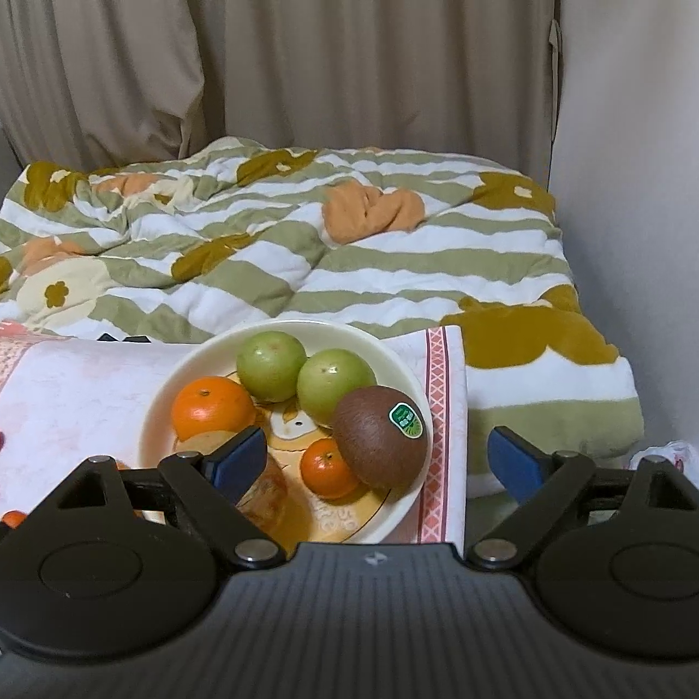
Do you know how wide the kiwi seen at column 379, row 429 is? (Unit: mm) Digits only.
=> 49
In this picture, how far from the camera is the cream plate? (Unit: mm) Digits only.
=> 306
